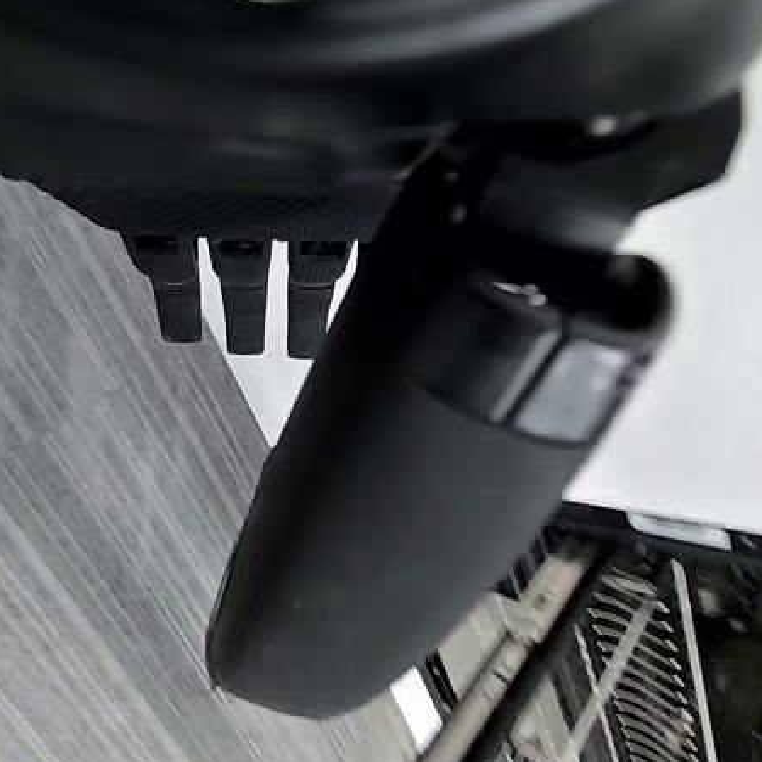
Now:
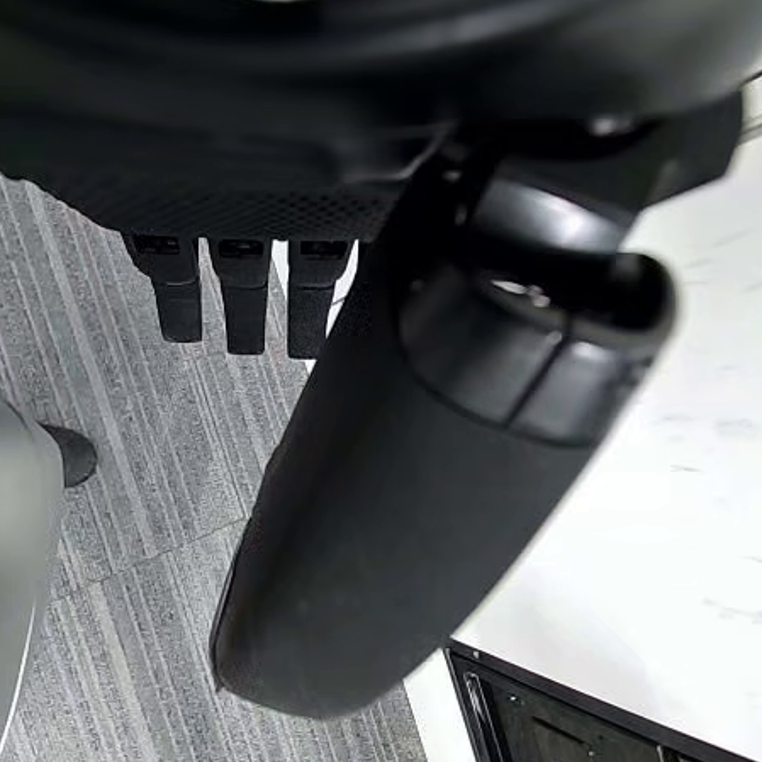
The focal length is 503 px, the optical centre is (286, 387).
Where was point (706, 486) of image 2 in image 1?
hidden
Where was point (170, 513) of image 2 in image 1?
[38, 394]
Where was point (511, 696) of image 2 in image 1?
hidden
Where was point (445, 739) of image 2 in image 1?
hidden
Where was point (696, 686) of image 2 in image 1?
hidden
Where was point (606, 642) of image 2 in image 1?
hidden
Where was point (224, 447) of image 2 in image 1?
[83, 318]
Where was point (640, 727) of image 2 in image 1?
hidden
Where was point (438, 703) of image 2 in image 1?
hidden
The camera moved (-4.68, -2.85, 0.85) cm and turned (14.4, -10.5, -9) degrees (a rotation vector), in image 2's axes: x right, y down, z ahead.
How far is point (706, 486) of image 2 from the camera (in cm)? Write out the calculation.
Match in image 1: hidden, so can't triangulate
Estimated depth ≈ 31.2 cm
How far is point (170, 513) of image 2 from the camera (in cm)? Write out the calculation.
Match in image 1: (38, 394)
Lens distortion: small
With the camera's turn undone = (38, 394) rotated by (-14.4, 10.5, 9) degrees = (132, 487)
Parallax in x = 132 − 170 = -38 px
Pixels from centre = 132 − 286 = -154 px
Depth = (focal length × move right − pixels from centre × move ahead) ÷ parallax = (503 × (-4.68) − (-154) × 0.85) ÷ (-38) = (-2354.04 − (-130.9)) ÷ (-38) = -2223.14 ÷ (-38) = 58.5 cm
